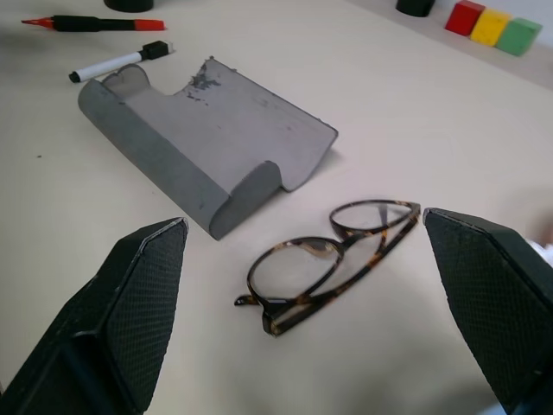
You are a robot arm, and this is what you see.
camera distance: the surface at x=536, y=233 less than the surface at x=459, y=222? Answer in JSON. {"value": false}
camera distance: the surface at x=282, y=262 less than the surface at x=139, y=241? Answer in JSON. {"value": false}
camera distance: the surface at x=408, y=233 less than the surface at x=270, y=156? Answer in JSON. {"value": true}
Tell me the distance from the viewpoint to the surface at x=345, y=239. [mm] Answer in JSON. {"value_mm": 215}
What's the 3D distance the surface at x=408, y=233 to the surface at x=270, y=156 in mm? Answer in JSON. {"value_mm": 113}
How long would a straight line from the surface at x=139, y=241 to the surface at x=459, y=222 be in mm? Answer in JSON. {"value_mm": 77}
